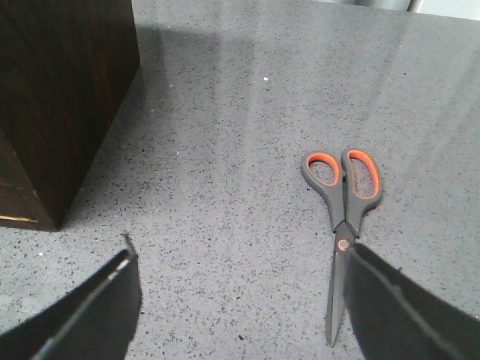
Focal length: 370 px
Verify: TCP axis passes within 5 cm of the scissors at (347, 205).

Nope.

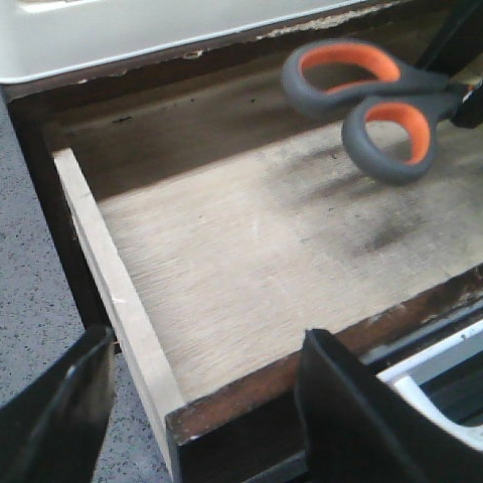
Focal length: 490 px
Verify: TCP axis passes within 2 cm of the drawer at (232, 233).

Nope.

